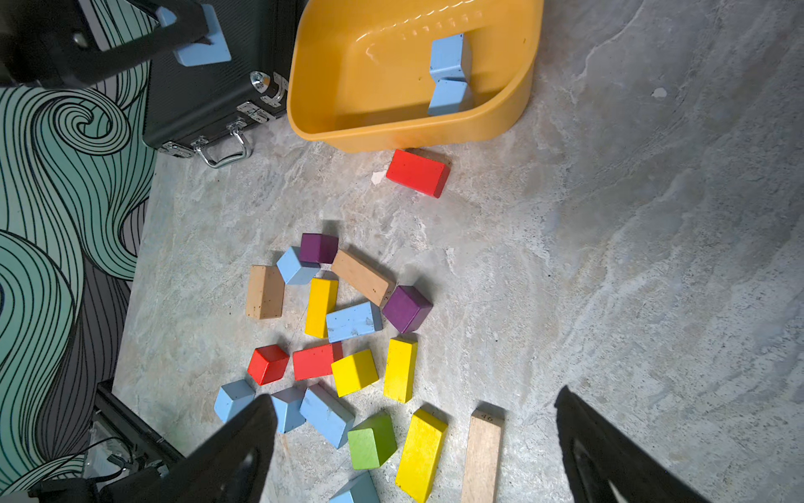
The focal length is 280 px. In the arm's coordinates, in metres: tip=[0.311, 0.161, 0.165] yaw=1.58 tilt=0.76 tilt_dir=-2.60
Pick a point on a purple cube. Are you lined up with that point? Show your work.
Purple cube: at (319, 245)
Going straight down, the gripper lands at: (494, 345)
Gap right in the picture ~ -0.175 m
Gap up in the picture ~ 0.089 m
Picture right, in the arm's axes = (cos(yaw), sin(yaw)) = (cos(1.58), sin(1.58)) = (-0.009, 1.000)
Picture up, in the arm's axes = (-sin(yaw), cos(yaw)) = (-1.000, -0.009)
Move = gap right * picture right + gap up * picture up = -0.175 * (-0.009, 1.000) + 0.089 * (-1.000, -0.009) = (-0.087, -0.176) m
New position = tip + move = (0.311, 0.161) + (-0.087, -0.176) = (0.224, -0.015) m
Distance to move = sqrt((-0.087)**2 + (-0.176)**2) = 0.196 m
Lined up (within 0.02 m)? 0.196 >= 0.02, so no
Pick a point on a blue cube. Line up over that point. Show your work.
Blue cube: at (235, 395)
Going straight down, the gripper lands at: (494, 345)
Gap right in the picture ~ -0.304 m
Gap up in the picture ~ -0.073 m
Picture right, in the arm's axes = (cos(yaw), sin(yaw)) = (cos(1.58), sin(1.58)) = (-0.009, 1.000)
Picture up, in the arm's axes = (-sin(yaw), cos(yaw)) = (-1.000, -0.009)
Move = gap right * picture right + gap up * picture up = -0.304 * (-0.009, 1.000) + (-0.073) * (-1.000, -0.009) = (0.076, -0.303) m
New position = tip + move = (0.311, 0.161) + (0.076, -0.303) = (0.387, -0.142) m
Distance to move = sqrt(0.076**2 + (-0.303)**2) = 0.312 m
Lined up before the move (within 0.02 m)? 0.312 >= 0.02, so no
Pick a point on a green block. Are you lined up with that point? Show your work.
Green block: at (372, 442)
Going straight down, the gripper lands at: (494, 345)
Gap right in the picture ~ -0.104 m
Gap up in the picture ~ -0.082 m
Picture right, in the arm's axes = (cos(yaw), sin(yaw)) = (cos(1.58), sin(1.58)) = (-0.009, 1.000)
Picture up, in the arm's axes = (-sin(yaw), cos(yaw)) = (-1.000, -0.009)
Move = gap right * picture right + gap up * picture up = -0.104 * (-0.009, 1.000) + (-0.082) * (-1.000, -0.009) = (0.083, -0.103) m
New position = tip + move = (0.311, 0.161) + (0.083, -0.103) = (0.394, 0.058) m
Distance to move = sqrt(0.083**2 + (-0.103)**2) = 0.132 m
Lined up (within 0.02 m)? 0.132 >= 0.02, so no
